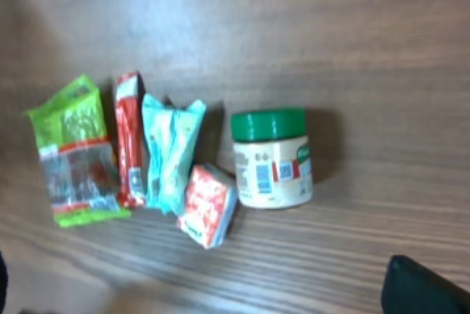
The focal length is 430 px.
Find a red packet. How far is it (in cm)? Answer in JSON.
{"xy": [133, 191], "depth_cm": 46.8}
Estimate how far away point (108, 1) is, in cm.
51.3
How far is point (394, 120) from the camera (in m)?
0.362
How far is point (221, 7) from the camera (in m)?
0.436
